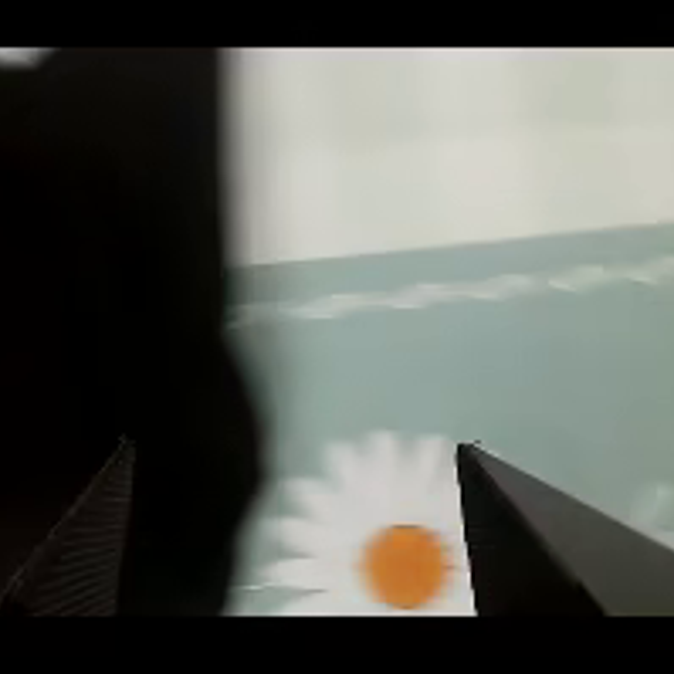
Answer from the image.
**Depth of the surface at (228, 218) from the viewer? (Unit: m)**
0.306 m.

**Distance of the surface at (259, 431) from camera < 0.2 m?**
No.

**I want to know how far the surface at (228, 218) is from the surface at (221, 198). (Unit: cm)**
0.8 cm.

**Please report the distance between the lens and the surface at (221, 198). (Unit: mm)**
304 mm.

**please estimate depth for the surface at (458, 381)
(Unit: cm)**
33.8 cm.

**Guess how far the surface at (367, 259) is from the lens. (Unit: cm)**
32.1 cm.

